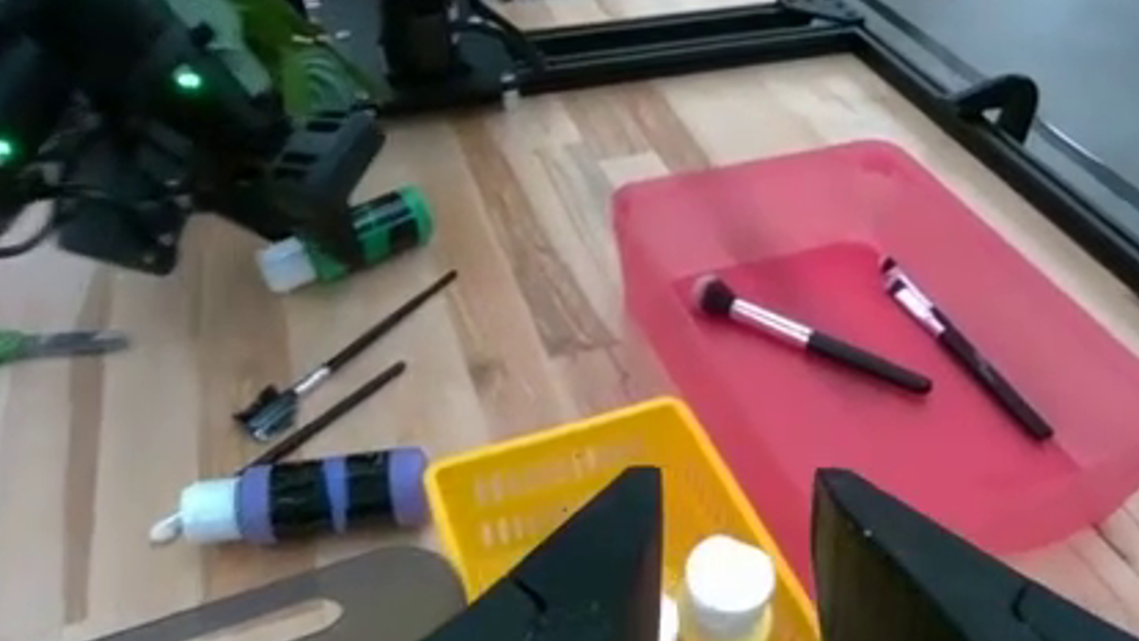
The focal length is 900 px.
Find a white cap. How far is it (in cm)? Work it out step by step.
Location: (730, 570)
Edge pixels: (730, 537), (730, 639)
Apparent size = 639 - 537 = 102 px
True size ≈ 3.1 cm
Distance = focal length × true size / apparent size = 900 × 3.1 / 102 = 27.4 cm
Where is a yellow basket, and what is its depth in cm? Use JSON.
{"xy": [504, 488], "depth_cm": 37.3}
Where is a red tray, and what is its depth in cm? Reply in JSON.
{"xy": [785, 224], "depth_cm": 55.3}
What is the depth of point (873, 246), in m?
0.574
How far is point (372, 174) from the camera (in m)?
0.611
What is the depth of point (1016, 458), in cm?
45.1
